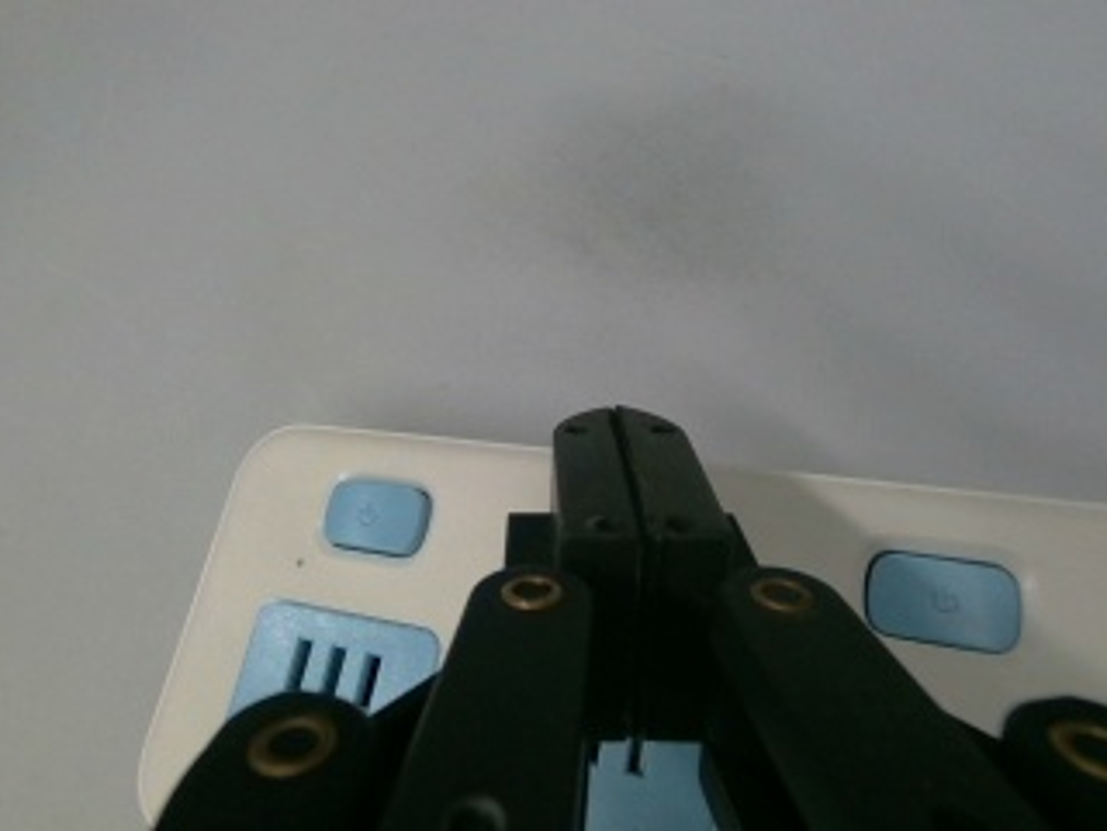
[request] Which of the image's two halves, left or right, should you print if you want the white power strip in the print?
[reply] left
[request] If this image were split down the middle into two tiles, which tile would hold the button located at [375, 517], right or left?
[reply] left
